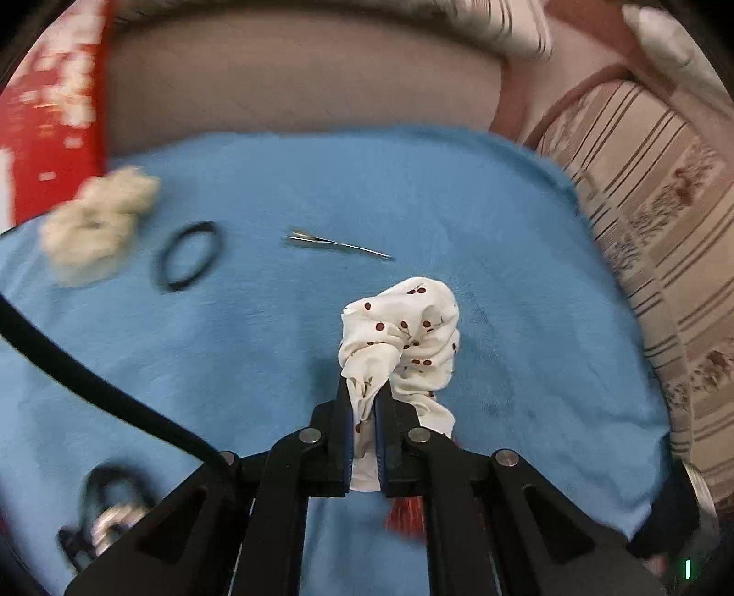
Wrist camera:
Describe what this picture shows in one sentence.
A black gripper holds a white scrunchie with dark red dots above a blue cloth, where a metal hair clip, a black ring-shaped band and other small items lie.
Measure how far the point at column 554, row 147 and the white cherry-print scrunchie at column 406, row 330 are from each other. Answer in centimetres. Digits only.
49.7
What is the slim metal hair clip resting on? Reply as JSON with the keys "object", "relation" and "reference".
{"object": "metal hair clip", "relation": "on", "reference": "blue cloth"}
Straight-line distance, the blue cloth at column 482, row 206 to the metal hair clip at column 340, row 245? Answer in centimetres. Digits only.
17.6
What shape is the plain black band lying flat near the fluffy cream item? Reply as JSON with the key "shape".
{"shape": "ring"}
